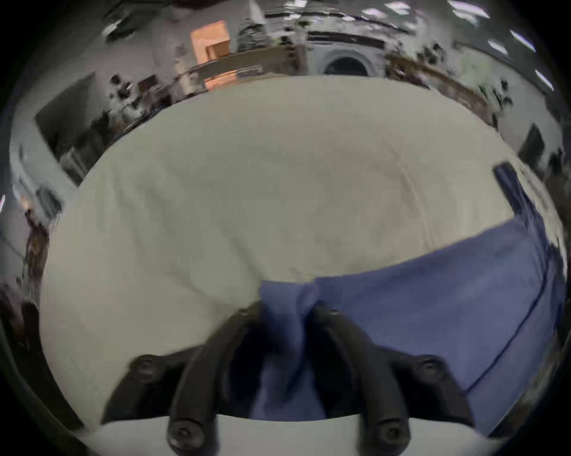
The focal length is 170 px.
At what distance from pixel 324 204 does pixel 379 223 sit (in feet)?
0.160

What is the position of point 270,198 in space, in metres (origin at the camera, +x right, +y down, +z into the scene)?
(-0.014, -0.026, 0.148)

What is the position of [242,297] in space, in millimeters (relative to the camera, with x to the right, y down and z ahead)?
(-30, 48, 111)

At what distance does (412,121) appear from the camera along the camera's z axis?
226mm

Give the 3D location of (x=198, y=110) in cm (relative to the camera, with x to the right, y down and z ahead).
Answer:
(-24.2, -32.8, 35.6)

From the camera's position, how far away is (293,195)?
14.7 centimetres

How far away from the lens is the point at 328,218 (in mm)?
133

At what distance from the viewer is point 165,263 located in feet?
0.419

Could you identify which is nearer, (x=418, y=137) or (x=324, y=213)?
(x=324, y=213)

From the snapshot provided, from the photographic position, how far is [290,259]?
12.0 cm

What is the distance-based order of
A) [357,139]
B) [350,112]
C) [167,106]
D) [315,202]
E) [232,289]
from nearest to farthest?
[232,289] → [315,202] → [357,139] → [350,112] → [167,106]

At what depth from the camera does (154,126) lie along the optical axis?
378 mm

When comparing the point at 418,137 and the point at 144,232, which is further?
the point at 418,137

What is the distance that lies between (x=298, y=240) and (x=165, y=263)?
0.397 ft

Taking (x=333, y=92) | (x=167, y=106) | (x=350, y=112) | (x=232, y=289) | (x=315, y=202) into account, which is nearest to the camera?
(x=232, y=289)

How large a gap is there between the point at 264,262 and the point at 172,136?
13.81 inches

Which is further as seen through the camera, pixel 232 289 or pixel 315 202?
pixel 315 202

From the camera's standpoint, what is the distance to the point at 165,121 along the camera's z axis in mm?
374

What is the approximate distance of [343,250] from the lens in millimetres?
118

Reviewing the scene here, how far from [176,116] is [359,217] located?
0.575 m

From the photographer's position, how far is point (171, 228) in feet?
0.474

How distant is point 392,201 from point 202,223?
17.5 cm

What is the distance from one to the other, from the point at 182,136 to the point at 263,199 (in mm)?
263
